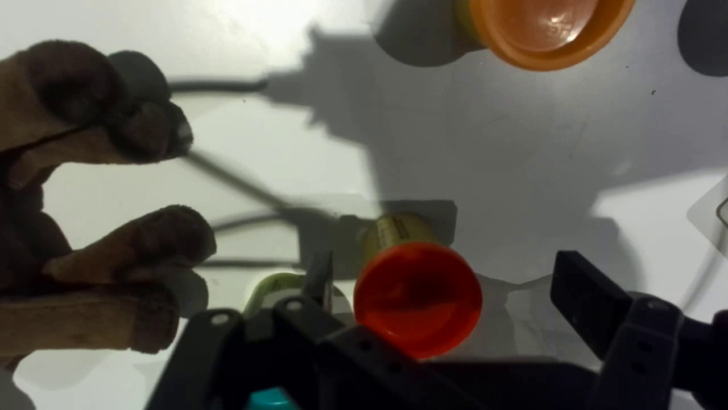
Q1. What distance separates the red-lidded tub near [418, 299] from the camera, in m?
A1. approximately 0.167 m

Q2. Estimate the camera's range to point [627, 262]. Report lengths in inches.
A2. approximately 9.0 in

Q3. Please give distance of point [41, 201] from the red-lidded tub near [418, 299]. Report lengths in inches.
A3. approximately 7.1 in

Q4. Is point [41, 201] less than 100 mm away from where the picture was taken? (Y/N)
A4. N

